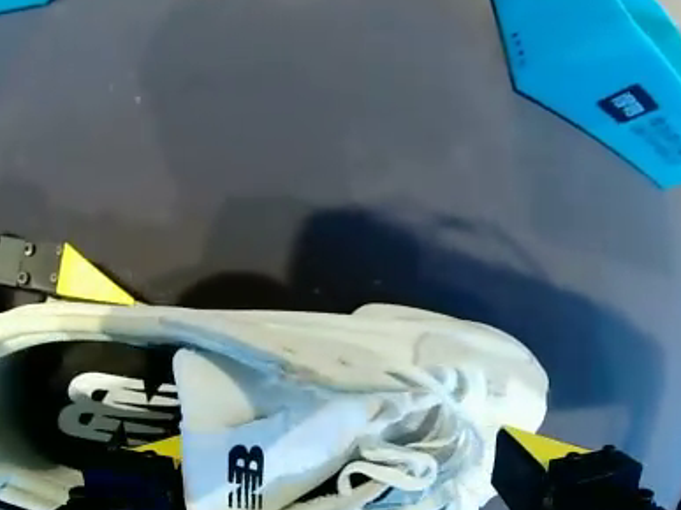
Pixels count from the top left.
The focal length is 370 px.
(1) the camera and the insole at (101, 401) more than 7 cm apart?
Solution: yep
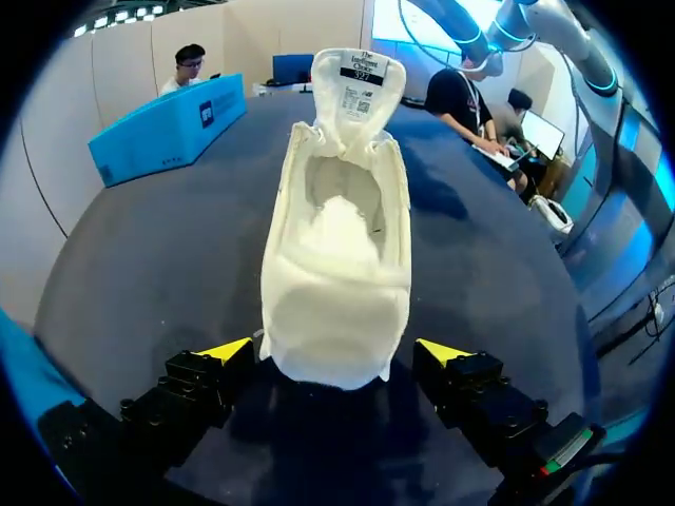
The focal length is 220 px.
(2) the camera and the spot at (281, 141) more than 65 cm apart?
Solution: nope
